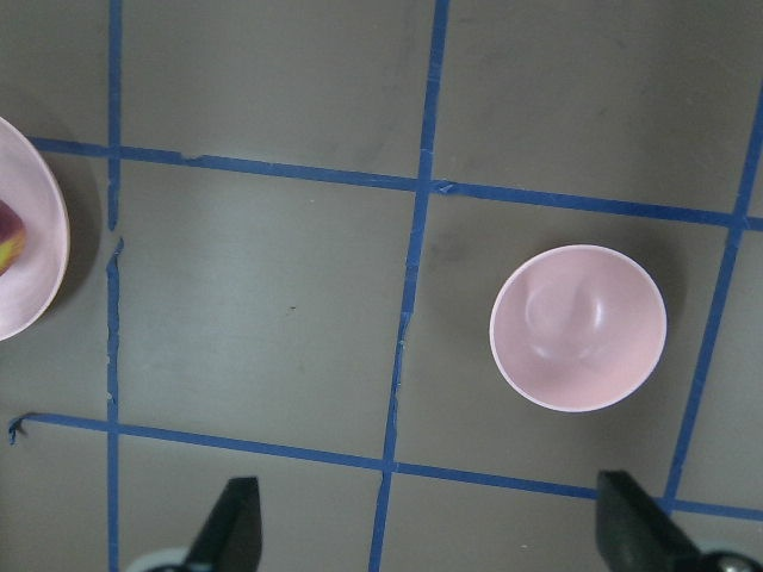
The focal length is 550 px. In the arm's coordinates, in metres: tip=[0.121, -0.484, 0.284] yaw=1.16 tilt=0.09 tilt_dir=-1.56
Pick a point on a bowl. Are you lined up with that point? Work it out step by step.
Bowl: pixel (577, 328)
Spot straight below the gripper: (430, 309)
Error right in the picture ≈ 0.115 m
Error up in the picture ≈ -0.015 m
Picture right, in the arm's axes = (cos(yaw), sin(yaw)) = (cos(1.16), sin(1.16)) = (0.399, 0.917)
Picture up, in the arm's axes = (-sin(yaw), cos(yaw)) = (-0.917, 0.399)
Move = error right × picture right + error up × picture up = 0.115 × (0.399, 0.917) + (-0.015) × (-0.917, 0.399) = (0.060, 0.099) m
New position = tip + move = (0.121, -0.484) + (0.060, 0.099) = (0.181, -0.385) m
Distance to move = √(0.060² + 0.099²) = 0.116 m
Lined up (within 0.02 m)? 0.116 ≥ 0.02, so no
